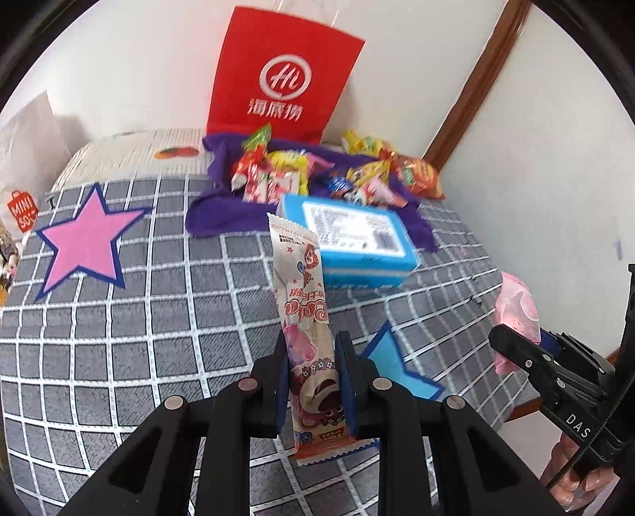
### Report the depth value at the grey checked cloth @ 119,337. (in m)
0.16 metres

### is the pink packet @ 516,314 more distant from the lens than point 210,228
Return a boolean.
false

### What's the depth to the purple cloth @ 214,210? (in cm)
25 centimetres

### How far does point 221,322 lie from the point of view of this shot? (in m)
0.21 metres

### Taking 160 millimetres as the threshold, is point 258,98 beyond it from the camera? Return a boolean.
true

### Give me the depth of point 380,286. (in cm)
29 centimetres

